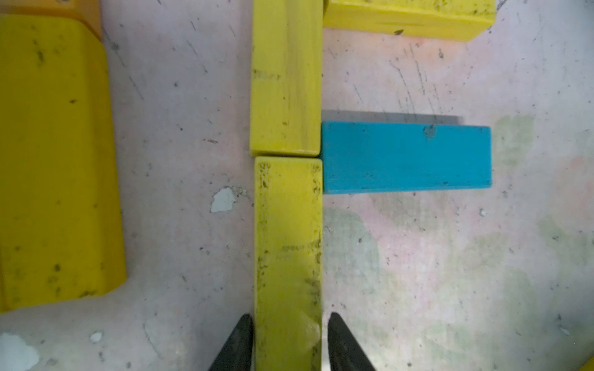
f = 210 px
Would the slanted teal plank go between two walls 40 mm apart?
yes
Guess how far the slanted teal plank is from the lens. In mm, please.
It's roughly 93 mm from the lens.
